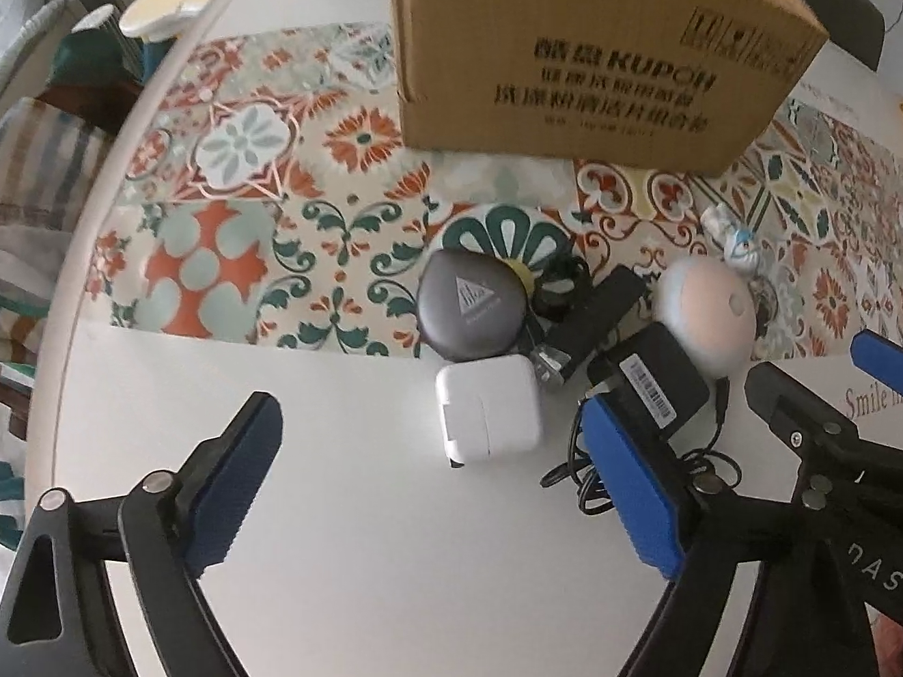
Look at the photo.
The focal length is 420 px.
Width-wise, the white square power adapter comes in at 1.7 inches.
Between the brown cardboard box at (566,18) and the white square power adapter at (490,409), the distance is 6.9 inches.
